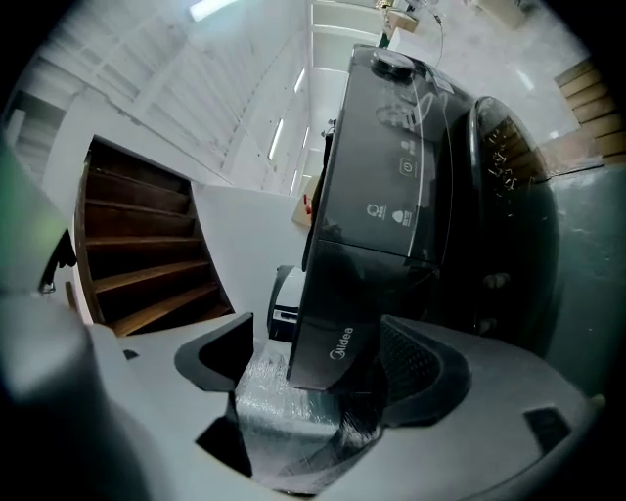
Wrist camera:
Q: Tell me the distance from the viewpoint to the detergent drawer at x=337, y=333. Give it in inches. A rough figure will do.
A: 5 inches.
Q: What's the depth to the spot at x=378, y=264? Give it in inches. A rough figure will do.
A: 5 inches.
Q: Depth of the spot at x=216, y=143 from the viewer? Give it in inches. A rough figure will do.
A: 68 inches.
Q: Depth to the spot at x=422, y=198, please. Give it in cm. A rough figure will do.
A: 12 centimetres.
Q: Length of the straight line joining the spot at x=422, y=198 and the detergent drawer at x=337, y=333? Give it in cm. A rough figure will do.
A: 16 centimetres.
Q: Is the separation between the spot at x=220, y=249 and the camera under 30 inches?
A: No.
